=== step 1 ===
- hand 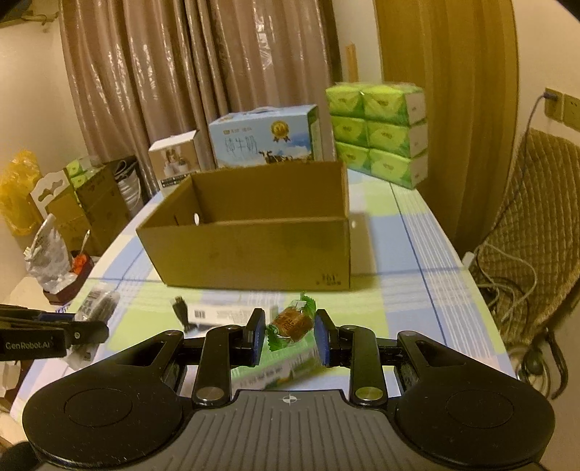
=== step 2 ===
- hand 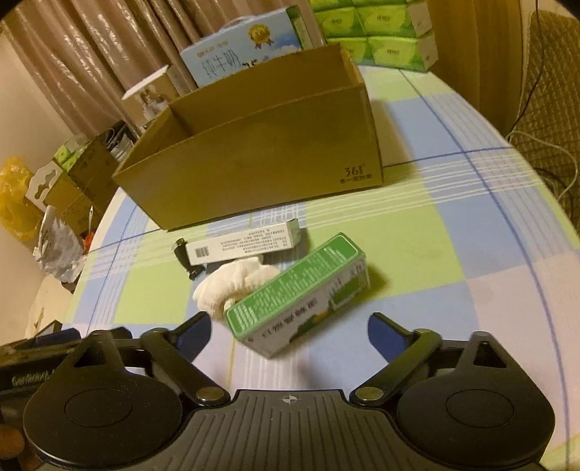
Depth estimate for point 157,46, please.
Point 157,46 sits about 105.6 cm away.
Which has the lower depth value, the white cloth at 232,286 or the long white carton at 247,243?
The white cloth, I think.
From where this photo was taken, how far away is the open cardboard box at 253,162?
Maybe 28.6 cm.
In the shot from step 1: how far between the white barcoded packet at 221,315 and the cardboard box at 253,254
approx 9.8 cm
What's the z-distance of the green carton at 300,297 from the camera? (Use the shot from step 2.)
19.4 cm from the camera.
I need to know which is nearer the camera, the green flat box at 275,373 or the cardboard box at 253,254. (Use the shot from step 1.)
Closer: the green flat box
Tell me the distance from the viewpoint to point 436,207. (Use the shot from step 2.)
26.1 cm, roughly.
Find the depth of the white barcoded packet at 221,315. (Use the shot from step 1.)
I'd estimate 35.8 cm.
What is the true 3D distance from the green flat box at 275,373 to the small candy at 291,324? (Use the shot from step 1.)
I get 17.2 cm.
